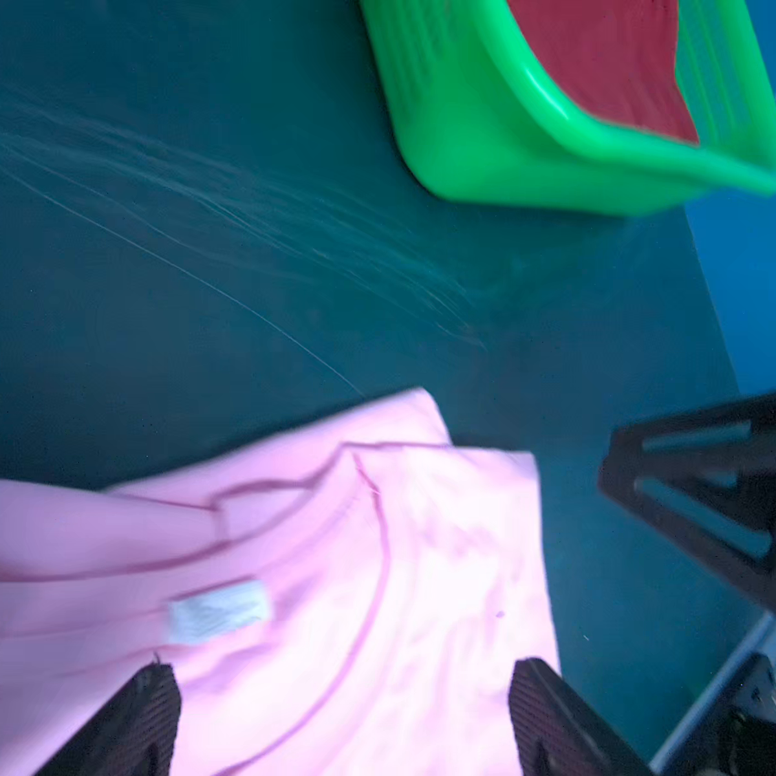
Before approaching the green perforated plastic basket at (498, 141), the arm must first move 73 millimeters right and 101 millimeters up.
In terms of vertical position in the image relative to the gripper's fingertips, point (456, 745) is further down.
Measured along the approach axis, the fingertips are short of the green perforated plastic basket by 178 millimeters.
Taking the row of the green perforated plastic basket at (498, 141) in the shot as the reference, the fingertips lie below it.
